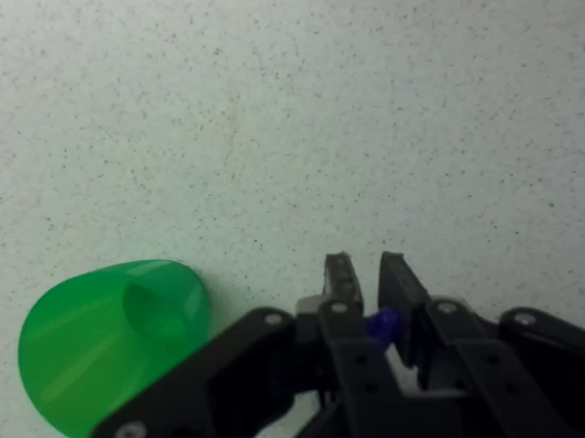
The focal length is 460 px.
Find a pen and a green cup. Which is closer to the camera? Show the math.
Pen: at (386, 323), depth ≈ 14.9 cm
Green cup: at (80, 360), depth ≈ 19.6 cm
Comparison: 14.9 < 19.6
Answer: pen
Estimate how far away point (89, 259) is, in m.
0.27
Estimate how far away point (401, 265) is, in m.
0.16
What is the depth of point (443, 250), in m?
0.26
